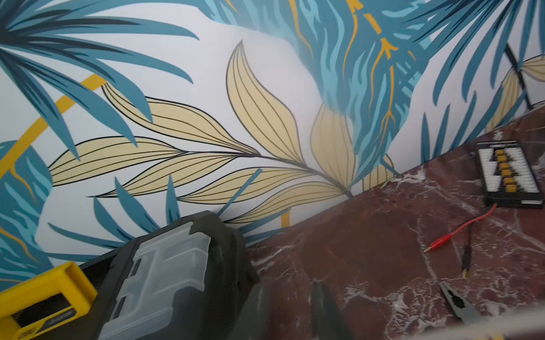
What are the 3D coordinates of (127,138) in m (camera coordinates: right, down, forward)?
(-0.222, -0.047, 0.388)

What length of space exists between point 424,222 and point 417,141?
17.1cm

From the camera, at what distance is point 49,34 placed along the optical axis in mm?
315

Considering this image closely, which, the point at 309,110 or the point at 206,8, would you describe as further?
the point at 309,110

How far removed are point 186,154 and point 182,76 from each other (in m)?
0.119

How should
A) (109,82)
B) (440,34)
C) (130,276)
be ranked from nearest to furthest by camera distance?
(130,276) < (109,82) < (440,34)

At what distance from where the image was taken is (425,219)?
0.397 m

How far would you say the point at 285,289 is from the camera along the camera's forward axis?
416 mm

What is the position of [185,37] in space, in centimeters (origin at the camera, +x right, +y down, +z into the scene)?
(-12.1, -17.4, 33.9)

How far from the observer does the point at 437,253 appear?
13.82 inches

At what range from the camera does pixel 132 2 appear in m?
0.312

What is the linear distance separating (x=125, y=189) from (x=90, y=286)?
157 mm

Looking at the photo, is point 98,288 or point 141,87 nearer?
point 98,288

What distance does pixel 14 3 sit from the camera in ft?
0.973

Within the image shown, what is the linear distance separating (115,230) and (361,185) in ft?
1.563

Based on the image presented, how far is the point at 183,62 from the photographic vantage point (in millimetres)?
353

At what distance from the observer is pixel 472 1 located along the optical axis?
37.5 centimetres

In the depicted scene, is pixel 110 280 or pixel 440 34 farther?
pixel 440 34

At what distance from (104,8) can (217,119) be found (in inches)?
7.43

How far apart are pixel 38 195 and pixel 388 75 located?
604 millimetres

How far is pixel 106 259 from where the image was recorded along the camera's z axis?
359 millimetres

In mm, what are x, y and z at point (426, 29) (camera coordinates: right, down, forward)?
(265, -226, 385)

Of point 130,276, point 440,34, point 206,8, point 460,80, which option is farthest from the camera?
point 460,80
